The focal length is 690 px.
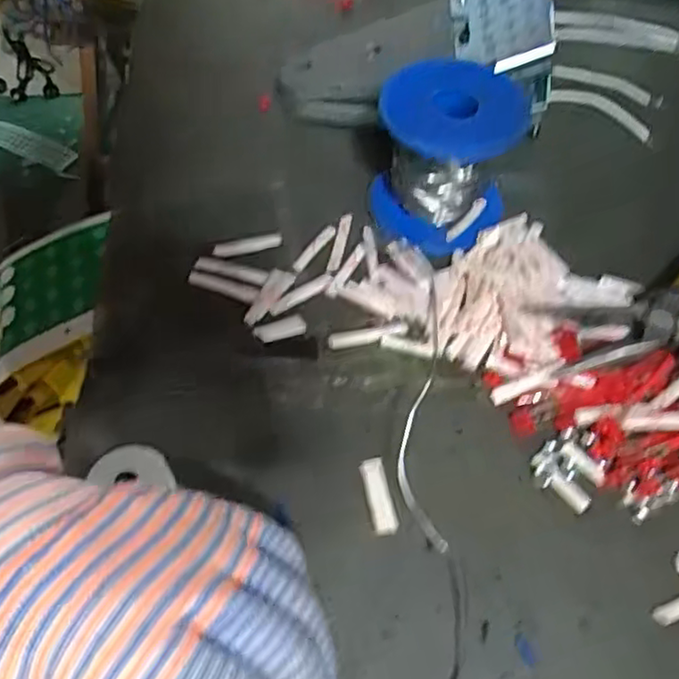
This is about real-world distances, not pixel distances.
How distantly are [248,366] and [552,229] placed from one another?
171 millimetres

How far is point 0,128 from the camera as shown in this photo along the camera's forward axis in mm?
1501

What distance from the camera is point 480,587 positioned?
0.784ft

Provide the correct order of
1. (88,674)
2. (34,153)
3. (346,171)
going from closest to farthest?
(88,674)
(346,171)
(34,153)

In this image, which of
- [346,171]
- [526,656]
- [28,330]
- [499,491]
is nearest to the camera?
[526,656]

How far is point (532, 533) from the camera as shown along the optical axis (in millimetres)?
251

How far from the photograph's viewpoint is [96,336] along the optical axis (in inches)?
11.68

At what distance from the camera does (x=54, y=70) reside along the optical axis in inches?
62.92

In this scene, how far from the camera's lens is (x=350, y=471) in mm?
261

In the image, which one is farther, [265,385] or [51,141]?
[51,141]

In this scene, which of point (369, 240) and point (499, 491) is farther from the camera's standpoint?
point (369, 240)

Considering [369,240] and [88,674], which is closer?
[88,674]

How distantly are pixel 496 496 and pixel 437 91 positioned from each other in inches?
6.91

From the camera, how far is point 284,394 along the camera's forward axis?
28.2cm

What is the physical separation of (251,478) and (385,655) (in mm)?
77

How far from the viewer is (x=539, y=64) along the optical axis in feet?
1.064

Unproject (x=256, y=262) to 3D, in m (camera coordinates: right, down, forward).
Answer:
(-0.038, -0.036, 0.319)

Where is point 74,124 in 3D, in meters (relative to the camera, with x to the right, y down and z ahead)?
(-0.601, -0.488, 1.559)

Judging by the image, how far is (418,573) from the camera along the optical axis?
242 millimetres

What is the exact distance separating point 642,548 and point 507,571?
0.172 feet

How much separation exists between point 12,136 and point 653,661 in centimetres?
162.0

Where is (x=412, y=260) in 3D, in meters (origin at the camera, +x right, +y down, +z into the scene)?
(0.034, -0.037, 0.321)

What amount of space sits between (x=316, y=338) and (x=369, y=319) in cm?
2.5
